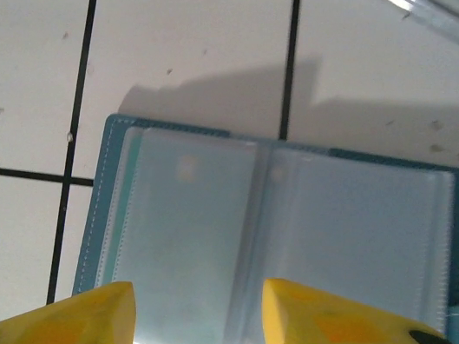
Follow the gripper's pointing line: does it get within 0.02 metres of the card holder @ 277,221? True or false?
False.
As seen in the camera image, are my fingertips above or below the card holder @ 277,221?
Below.
